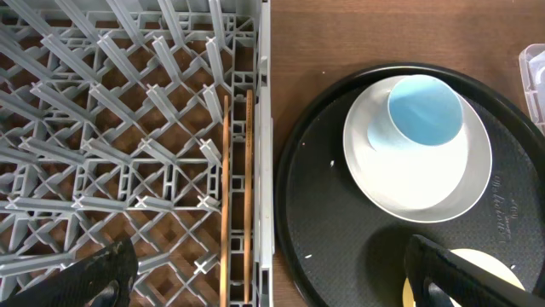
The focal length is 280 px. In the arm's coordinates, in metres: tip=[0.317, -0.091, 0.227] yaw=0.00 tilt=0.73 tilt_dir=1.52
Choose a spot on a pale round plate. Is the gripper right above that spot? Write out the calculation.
Pale round plate: at (424, 186)
Spot straight below the gripper: (262, 240)
Offset right in the image ≈ 0.203 m
Offset up in the image ≈ 0.063 m
Image right, in the arm's axes = (cos(yaw), sin(yaw)) = (cos(0.00), sin(0.00)) = (1.000, 0.000)
Image up, in the arm's axes = (-sin(yaw), cos(yaw)) = (0.000, 1.000)
Move = offset right × image right + offset up × image up = 0.203 × (1.000, 0.000) + 0.063 × (0.000, 1.000) = (0.203, 0.063) m
New position = tip + move = (0.317, -0.091) + (0.203, 0.063) = (0.520, -0.028) m
Length of the move = √(0.203² + 0.063²) = 0.213 m
Lined up (within 0.02 m)? 0.213 ≥ 0.02, so no
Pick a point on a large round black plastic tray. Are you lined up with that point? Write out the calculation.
Large round black plastic tray: at (343, 239)
Spot straight below the gripper: (262, 240)
Offset right in the image ≈ 0.097 m
Offset up in the image ≈ -0.001 m
Image right, in the arm's axes = (cos(yaw), sin(yaw)) = (cos(0.00), sin(0.00)) = (1.000, 0.000)
Image up, in the arm's axes = (-sin(yaw), cos(yaw)) = (0.000, 1.000)
Move = offset right × image right + offset up × image up = 0.097 × (1.000, 0.000) + (-0.001) × (0.000, 1.000) = (0.097, -0.001) m
New position = tip + move = (0.317, -0.091) + (0.097, -0.001) = (0.414, -0.092) m
Length of the move = √(0.097² + (-0.001)²) = 0.097 m
Lined up (within 0.02 m)? 0.097 ≥ 0.02, so no
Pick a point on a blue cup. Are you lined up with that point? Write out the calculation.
Blue cup: at (417, 123)
Spot straight below the gripper: (262, 240)
Offset right in the image ≈ 0.164 m
Offset up in the image ≈ 0.120 m
Image right, in the arm's axes = (cos(yaw), sin(yaw)) = (cos(0.00), sin(0.00)) = (1.000, 0.000)
Image up, in the arm's axes = (-sin(yaw), cos(yaw)) = (0.000, 1.000)
Move = offset right × image right + offset up × image up = 0.164 × (1.000, 0.000) + 0.120 × (0.000, 1.000) = (0.164, 0.120) m
New position = tip + move = (0.317, -0.091) + (0.164, 0.120) = (0.481, 0.029) m
Length of the move = √(0.164² + 0.120²) = 0.203 m
Lined up (within 0.02 m)? 0.203 ≥ 0.02, so no
